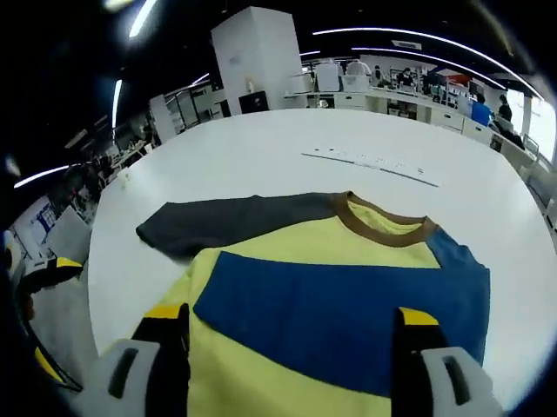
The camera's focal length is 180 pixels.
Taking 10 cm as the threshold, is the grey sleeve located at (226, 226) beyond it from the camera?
Yes

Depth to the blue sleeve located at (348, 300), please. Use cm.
14.7 cm

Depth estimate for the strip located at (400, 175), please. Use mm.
287 mm

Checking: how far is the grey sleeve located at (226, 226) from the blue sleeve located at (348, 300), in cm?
18.3 cm

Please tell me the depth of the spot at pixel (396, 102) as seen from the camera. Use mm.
3046 mm

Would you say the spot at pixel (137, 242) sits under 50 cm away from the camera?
Yes

